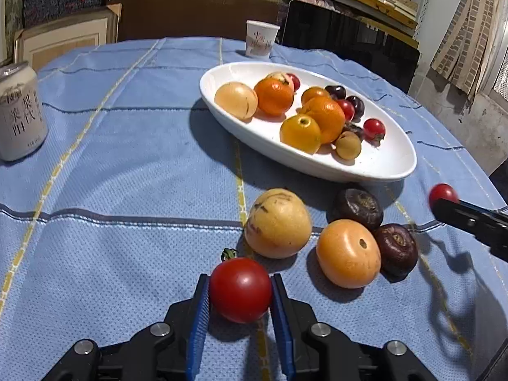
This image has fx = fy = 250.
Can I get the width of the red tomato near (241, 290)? about 2.8 cm
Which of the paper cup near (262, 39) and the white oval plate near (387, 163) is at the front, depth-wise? the white oval plate
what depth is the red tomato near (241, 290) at about 10.6 cm
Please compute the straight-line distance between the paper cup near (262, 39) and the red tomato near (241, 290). about 52.9 cm
